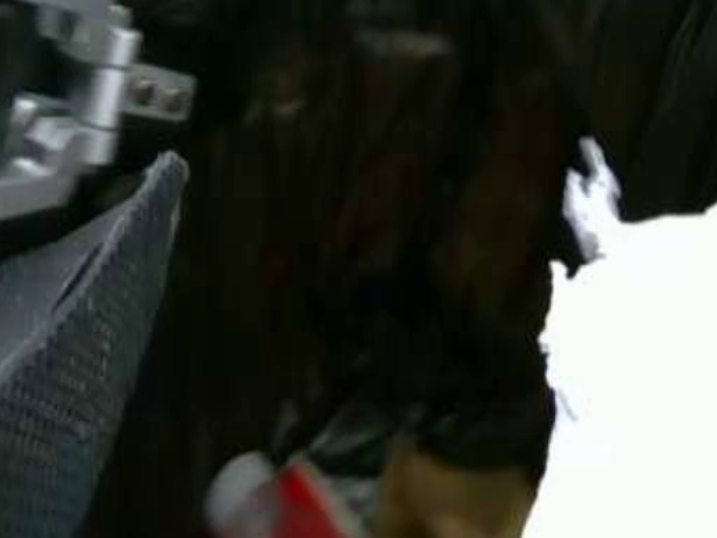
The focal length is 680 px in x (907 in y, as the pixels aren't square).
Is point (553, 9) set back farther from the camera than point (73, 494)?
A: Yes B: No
A
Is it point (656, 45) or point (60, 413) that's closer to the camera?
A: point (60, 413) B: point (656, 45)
A
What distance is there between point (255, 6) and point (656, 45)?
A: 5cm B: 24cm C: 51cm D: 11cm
D
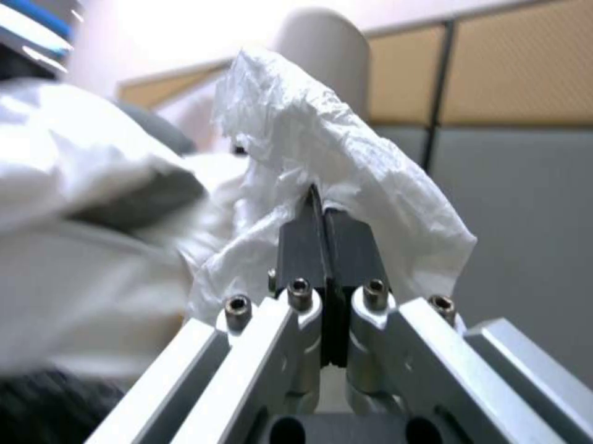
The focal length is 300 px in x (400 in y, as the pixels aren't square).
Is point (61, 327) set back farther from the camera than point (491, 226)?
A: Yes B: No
B
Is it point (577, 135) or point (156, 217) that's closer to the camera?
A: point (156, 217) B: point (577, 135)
B
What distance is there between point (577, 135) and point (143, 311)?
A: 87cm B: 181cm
A
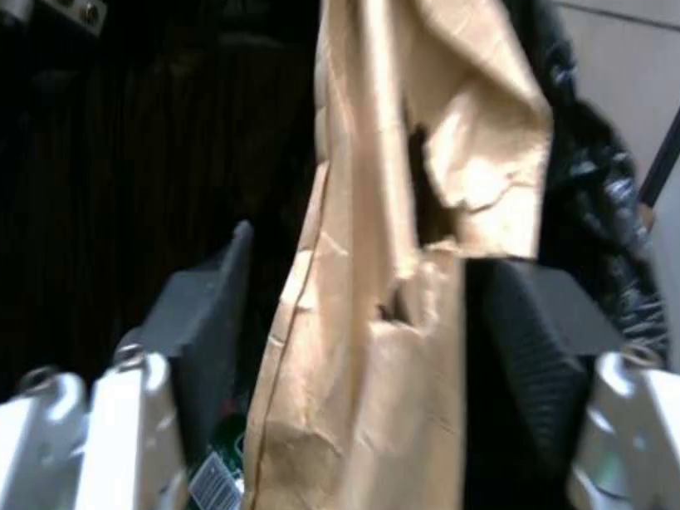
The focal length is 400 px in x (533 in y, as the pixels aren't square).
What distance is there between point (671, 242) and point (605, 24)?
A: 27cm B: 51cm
A
